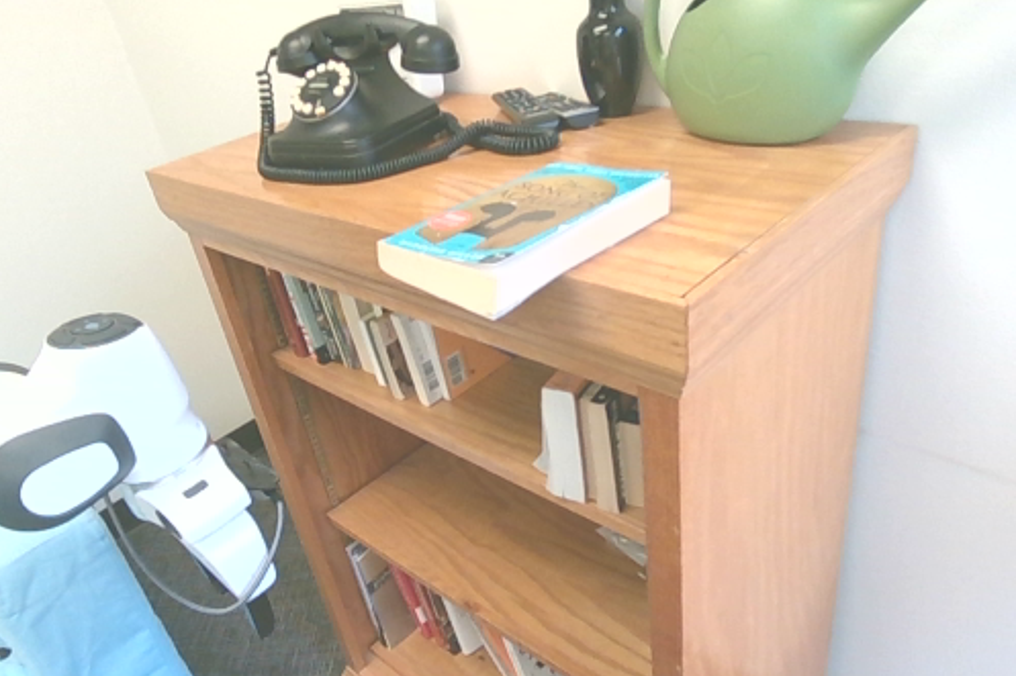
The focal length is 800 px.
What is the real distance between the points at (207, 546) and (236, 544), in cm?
2.3
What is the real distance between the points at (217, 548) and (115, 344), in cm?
18.7
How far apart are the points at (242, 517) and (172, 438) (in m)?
0.089
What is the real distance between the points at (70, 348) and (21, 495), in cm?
11.3
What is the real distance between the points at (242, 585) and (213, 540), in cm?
4.9
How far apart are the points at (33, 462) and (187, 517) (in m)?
0.126
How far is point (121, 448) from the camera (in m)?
0.617
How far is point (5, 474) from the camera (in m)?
0.569
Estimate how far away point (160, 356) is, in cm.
63.9
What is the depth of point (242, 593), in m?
0.684
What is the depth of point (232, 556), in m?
0.670
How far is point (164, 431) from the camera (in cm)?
64.9
